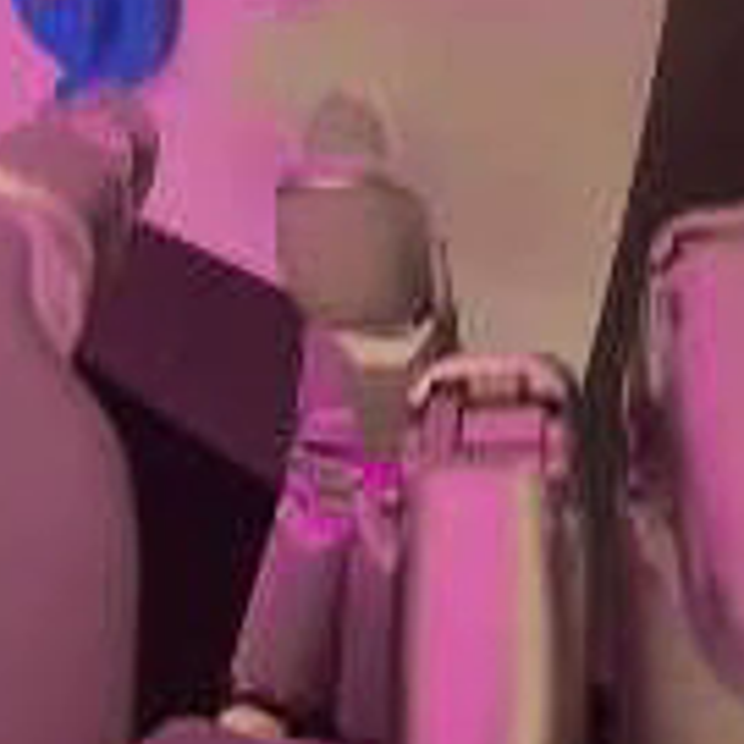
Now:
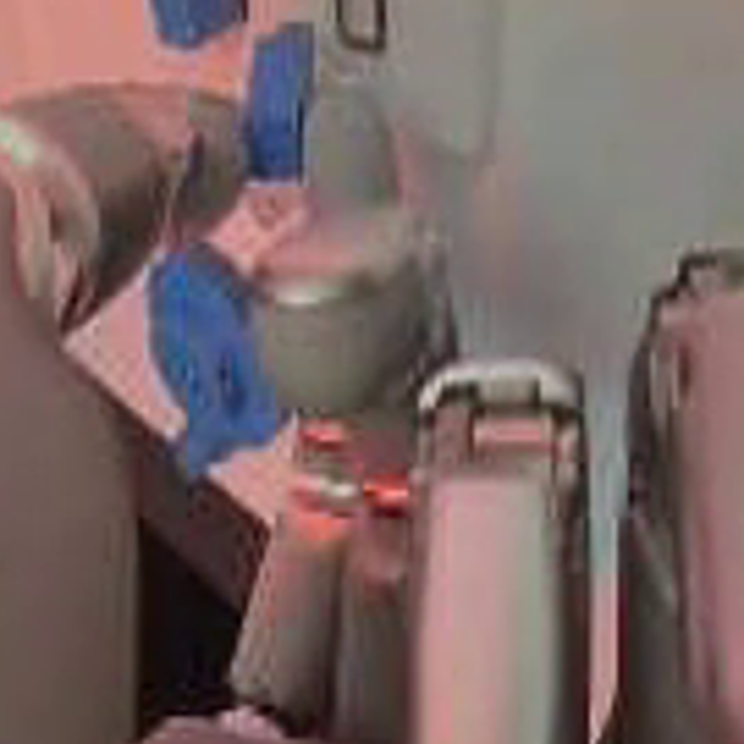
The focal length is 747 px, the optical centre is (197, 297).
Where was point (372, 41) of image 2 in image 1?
out of view
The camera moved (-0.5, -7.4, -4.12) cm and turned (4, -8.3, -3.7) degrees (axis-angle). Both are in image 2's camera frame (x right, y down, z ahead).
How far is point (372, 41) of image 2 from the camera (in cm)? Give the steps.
Same point in image 1: out of view, so can't triangulate
Depth ≈ 13.7 cm
